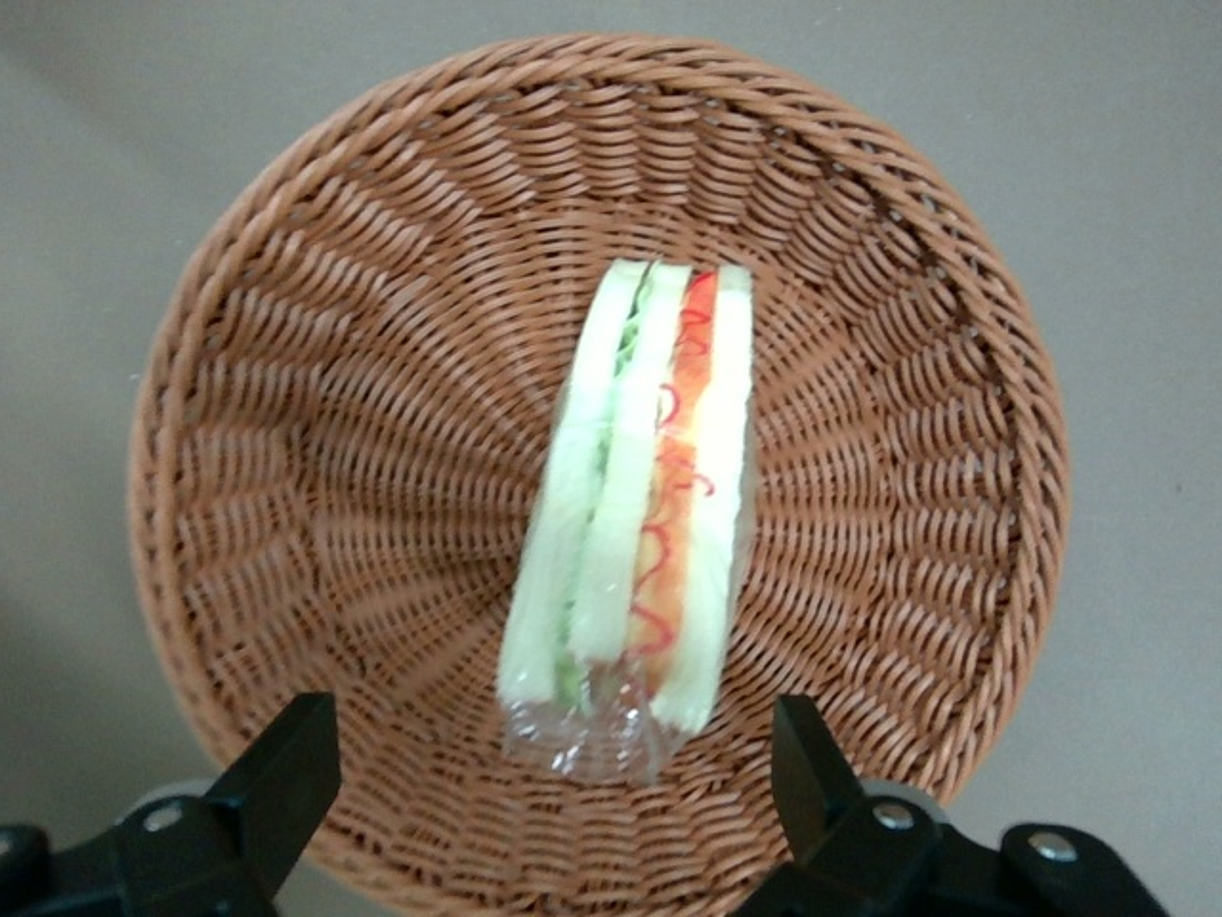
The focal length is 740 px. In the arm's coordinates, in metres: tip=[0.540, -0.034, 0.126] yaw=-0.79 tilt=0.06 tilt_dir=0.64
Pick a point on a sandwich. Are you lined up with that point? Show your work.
Sandwich: pixel (631, 505)
Going straight down, the gripper lands at: (561, 705)
Error right in the picture ≈ 0.017 m
Error up in the picture ≈ 0.041 m
Picture right, in the arm's axes = (cos(yaw), sin(yaw)) = (cos(-0.79), sin(-0.79)) = (0.704, -0.710)
Picture up, in the arm's axes = (-sin(yaw), cos(yaw)) = (0.710, 0.704)
Move = error right × picture right + error up × picture up = 0.017 × (0.704, -0.710) + 0.041 × (0.710, 0.704) = (0.041, 0.017) m
New position = tip + move = (0.540, -0.034) + (0.041, 0.017) = (0.581, -0.017) m
Length of the move = √(0.041² + 0.017²) = 0.044 m
Lined up (within 0.02 m)? 0.044 ≥ 0.02, so no
